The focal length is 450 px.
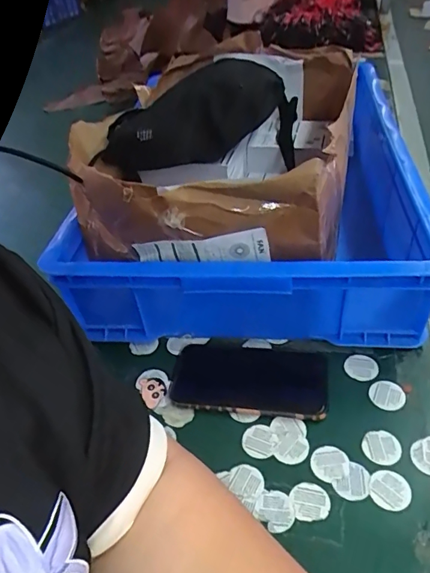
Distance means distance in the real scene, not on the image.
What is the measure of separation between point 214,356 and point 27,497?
278 mm

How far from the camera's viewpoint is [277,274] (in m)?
0.427

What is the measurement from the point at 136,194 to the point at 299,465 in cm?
28.9

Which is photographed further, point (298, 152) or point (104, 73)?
point (104, 73)

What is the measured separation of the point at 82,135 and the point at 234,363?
0.353 metres

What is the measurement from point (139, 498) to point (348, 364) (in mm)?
262

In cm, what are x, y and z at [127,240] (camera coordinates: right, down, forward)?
(-8.8, -4.6, 45.6)

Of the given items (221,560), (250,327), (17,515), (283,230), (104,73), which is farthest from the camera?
(104,73)

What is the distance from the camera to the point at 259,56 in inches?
24.27

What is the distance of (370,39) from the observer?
3.119 ft

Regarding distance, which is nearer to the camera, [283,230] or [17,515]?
[17,515]

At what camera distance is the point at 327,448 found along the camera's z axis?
0.418 metres

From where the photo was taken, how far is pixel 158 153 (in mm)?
597

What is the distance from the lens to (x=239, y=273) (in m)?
0.436

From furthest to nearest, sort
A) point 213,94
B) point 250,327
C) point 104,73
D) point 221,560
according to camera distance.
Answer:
1. point 104,73
2. point 213,94
3. point 250,327
4. point 221,560

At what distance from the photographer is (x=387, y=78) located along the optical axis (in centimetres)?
85.2

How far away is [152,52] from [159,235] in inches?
70.33

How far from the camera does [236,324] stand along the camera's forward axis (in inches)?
19.52

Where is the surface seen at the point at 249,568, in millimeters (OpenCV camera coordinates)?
(23, 185, 298)

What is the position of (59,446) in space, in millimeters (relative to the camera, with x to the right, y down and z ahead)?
(-87, 90, 255)

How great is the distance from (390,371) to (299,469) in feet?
0.481

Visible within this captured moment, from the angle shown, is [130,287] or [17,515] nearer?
[17,515]

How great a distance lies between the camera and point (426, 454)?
16.00 inches
